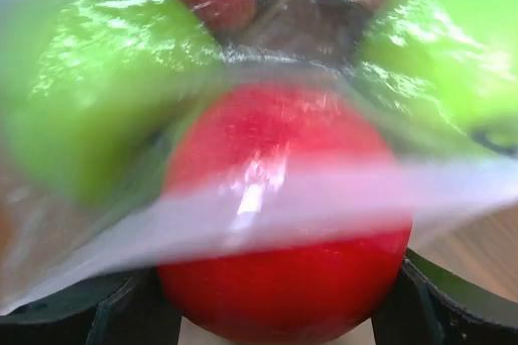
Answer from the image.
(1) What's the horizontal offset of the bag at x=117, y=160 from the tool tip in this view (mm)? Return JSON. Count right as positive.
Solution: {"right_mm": -70}
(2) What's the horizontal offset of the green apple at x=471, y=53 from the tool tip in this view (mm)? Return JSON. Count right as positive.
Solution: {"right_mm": 89}
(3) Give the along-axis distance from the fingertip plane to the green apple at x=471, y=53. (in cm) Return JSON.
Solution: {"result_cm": 8}
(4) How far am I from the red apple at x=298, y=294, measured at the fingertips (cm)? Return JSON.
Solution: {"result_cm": 5}
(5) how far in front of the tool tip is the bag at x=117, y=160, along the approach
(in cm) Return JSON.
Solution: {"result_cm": 4}
